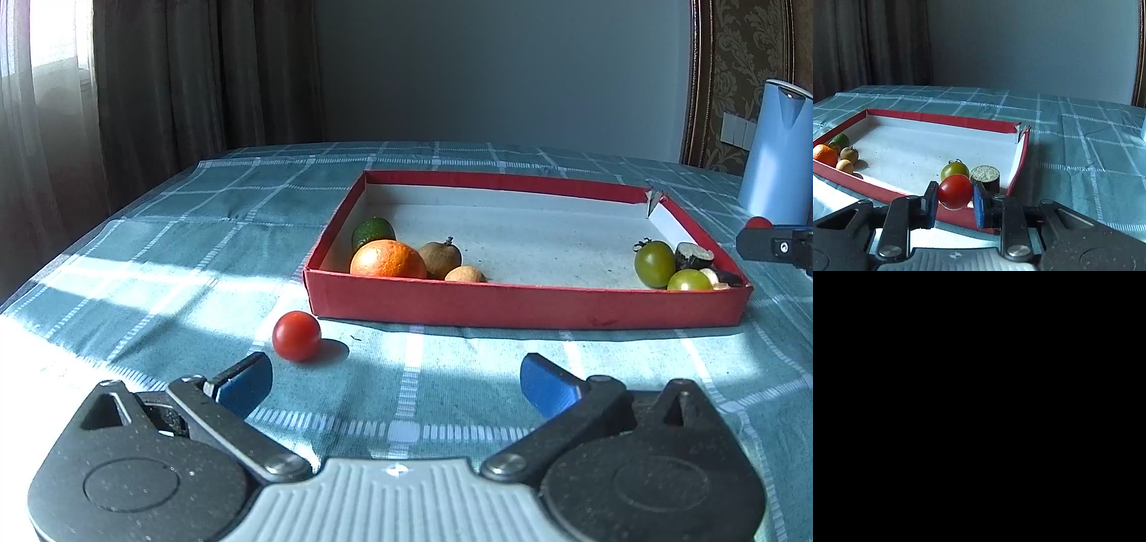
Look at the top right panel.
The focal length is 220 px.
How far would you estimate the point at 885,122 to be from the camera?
405mm

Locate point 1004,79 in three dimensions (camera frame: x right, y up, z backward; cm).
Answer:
(14.4, 30.6, -119.3)

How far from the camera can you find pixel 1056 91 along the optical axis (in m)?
1.075

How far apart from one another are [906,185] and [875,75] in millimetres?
967

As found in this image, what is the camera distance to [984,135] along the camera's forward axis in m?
0.361

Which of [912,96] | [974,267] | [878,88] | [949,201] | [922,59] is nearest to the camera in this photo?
[974,267]

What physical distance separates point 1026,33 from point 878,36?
0.762 meters

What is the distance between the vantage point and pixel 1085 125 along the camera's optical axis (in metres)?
0.429

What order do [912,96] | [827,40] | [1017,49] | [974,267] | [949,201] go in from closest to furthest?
[974,267], [949,201], [912,96], [827,40], [1017,49]

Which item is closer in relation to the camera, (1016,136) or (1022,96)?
(1016,136)

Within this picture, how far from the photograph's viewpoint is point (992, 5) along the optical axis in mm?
1036

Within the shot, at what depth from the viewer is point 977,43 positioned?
1170 millimetres

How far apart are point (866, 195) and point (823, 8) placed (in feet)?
3.250

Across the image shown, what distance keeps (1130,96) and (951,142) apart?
0.951 m

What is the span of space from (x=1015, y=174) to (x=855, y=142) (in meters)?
0.288

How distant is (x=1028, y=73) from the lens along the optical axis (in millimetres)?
1111

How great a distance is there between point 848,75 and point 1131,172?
108.0 cm

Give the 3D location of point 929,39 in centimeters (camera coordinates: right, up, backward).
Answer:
(-31.5, 62.2, -129.5)

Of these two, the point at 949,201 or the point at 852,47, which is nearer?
the point at 949,201

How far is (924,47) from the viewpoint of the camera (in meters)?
1.304

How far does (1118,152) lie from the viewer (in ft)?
1.084

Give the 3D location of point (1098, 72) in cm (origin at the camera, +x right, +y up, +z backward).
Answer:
(58.4, 29.6, -91.6)
